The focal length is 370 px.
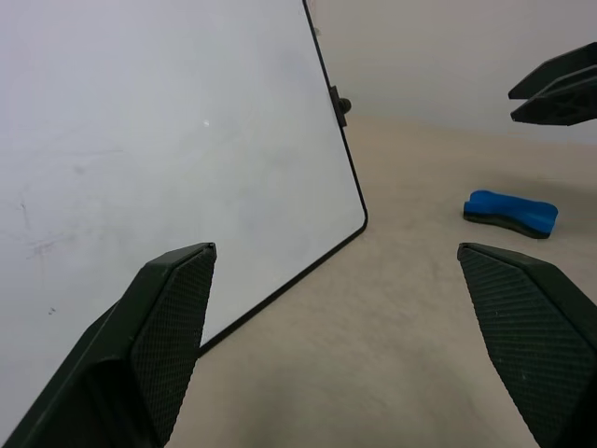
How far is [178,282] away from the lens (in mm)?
76

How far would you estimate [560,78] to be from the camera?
22.8cm

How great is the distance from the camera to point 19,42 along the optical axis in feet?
0.491

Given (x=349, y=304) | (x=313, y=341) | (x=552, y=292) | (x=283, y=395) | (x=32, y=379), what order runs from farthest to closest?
(x=349, y=304), (x=313, y=341), (x=283, y=395), (x=32, y=379), (x=552, y=292)

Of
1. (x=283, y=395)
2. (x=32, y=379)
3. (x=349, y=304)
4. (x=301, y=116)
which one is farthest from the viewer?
(x=301, y=116)

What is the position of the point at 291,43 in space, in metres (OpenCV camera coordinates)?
(-0.005, -0.132, 0.265)

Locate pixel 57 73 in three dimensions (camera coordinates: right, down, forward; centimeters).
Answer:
(-10.5, -6.7, 15.8)

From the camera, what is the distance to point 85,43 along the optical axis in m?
0.167

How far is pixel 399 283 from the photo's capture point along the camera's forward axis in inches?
9.41

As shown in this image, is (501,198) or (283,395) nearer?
(283,395)

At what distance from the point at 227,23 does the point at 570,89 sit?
0.698ft

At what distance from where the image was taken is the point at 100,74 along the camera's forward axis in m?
0.171

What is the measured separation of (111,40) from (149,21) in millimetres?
26

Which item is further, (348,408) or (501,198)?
(501,198)

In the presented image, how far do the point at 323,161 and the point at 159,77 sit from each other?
0.420 ft

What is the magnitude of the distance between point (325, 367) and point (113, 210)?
0.126 m

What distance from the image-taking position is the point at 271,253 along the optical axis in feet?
0.760

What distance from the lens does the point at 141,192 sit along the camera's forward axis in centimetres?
17.9

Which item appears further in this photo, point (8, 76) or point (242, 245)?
point (242, 245)

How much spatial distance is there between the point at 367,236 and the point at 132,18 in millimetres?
209

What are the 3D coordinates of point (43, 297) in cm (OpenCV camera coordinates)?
(-10.3, 2.9, 14.7)

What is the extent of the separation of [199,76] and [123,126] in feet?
0.186

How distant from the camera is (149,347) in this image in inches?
2.51
